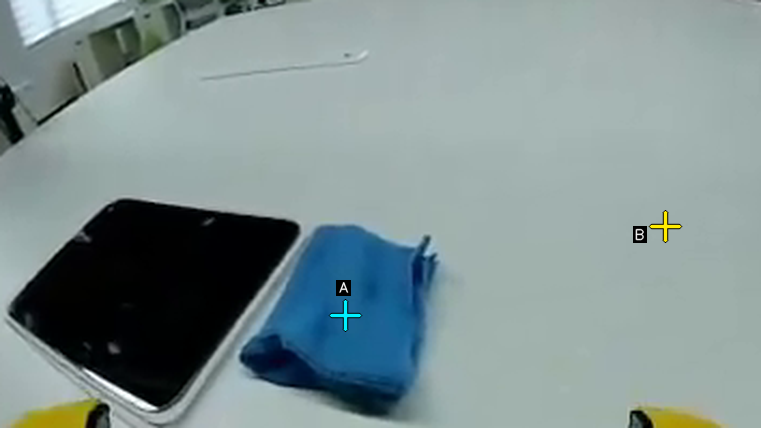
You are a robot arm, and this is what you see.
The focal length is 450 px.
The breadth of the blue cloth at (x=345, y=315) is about 7.3cm.
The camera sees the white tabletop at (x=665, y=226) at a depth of 22.9cm.
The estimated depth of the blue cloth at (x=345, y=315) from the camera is 20.7cm.
